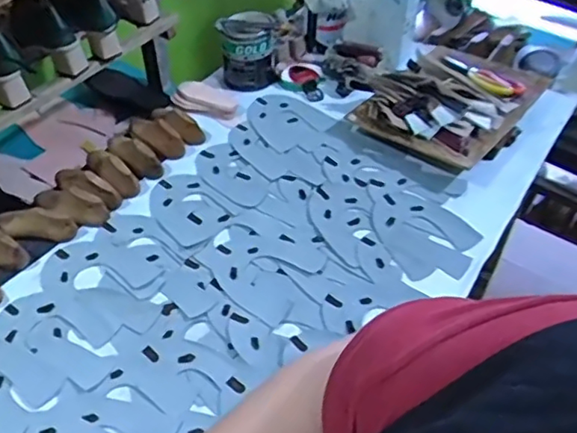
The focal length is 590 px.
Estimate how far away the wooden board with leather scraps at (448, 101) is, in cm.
116.9
